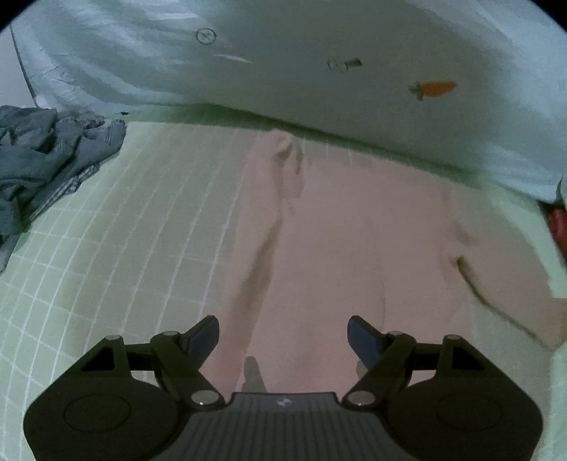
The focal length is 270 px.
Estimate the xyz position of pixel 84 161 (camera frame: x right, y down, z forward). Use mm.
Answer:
(-316, -155, 313)

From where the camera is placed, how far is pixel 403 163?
1.280 ft

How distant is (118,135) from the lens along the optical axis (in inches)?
14.47

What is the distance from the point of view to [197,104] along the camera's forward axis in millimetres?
393

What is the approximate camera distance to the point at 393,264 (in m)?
0.266

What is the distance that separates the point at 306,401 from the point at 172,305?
206 mm

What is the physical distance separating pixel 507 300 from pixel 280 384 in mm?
320

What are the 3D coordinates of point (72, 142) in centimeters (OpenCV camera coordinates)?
(-35.0, -19.5, 30.5)

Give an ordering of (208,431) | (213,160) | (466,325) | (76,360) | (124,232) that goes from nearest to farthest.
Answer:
(208,431) → (76,360) → (466,325) → (124,232) → (213,160)

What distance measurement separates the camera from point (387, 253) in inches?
10.76

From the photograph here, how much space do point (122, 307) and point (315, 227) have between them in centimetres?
21.9

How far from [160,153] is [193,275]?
228mm

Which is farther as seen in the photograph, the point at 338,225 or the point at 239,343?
the point at 338,225

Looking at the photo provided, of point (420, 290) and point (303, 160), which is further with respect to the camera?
point (303, 160)

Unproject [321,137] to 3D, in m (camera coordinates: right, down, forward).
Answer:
(0.065, -0.202, 0.401)

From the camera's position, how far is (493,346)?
8.83 inches

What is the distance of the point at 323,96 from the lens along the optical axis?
331 millimetres

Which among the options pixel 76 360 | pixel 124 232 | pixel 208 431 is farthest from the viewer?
pixel 124 232

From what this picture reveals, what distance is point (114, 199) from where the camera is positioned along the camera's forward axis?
0.300m

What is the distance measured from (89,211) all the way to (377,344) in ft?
1.204

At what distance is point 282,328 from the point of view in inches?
8.38

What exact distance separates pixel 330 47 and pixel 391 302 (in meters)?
0.314

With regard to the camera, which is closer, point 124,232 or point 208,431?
point 208,431
